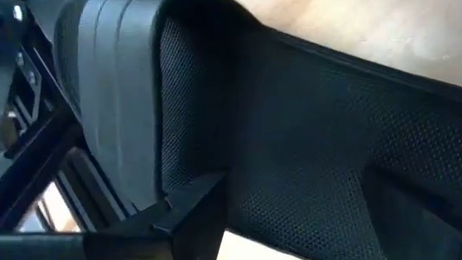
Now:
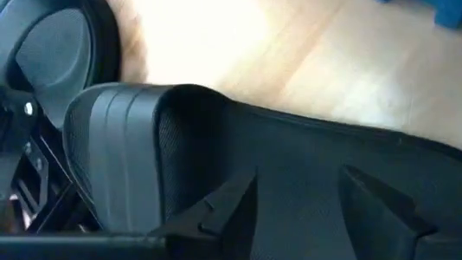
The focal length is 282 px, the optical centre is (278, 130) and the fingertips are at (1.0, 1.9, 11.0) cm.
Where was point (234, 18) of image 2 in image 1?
out of view
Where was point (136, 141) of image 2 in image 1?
[129, 58]
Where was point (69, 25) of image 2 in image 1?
out of view
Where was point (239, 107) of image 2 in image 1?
[264, 31]
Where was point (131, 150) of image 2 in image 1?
[123, 68]
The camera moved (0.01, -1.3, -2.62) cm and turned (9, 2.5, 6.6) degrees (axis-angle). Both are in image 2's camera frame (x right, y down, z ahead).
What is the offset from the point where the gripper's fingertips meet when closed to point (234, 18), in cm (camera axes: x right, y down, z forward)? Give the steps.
Match in image 1: out of view, so can't triangulate
Depth: about 17.2 cm
Right of the camera = (x - centre x) * depth / focal length = (234 - 278) * 17.2 / 282 = -2.7 cm
Down from the camera = (y - centre y) * depth / focal length = (18 - 130) * 17.2 / 282 = -6.8 cm
From the fingertips = (right, down, depth) - fingertips = (-2.7, -6.8, 17.2) - (1.0, 1.9, 11.0) = (-3.7, -8.7, 6.2) cm
Would closing now pinch that exact spot? no
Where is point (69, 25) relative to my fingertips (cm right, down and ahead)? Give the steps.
Match in image 1: out of view, so can't triangulate
Depth: about 21.3 cm
Right of the camera: about -16.0 cm
Down from the camera: about -8.0 cm
From the fingertips = (right, down, depth) - fingertips = (-16.0, -8.0, 21.3) - (1.0, 1.9, 11.0) = (-17.0, -9.9, 10.3) cm
Would closing now pinch that exact spot? no
